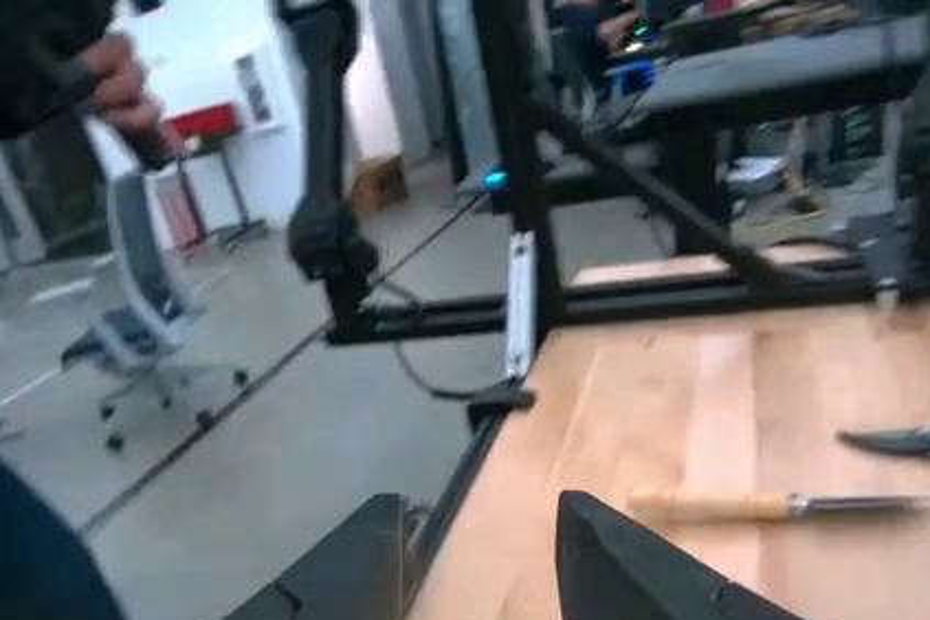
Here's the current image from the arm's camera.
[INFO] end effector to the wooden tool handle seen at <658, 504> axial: 31cm
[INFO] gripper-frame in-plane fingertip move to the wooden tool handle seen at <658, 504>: 14cm to the right, 17cm down
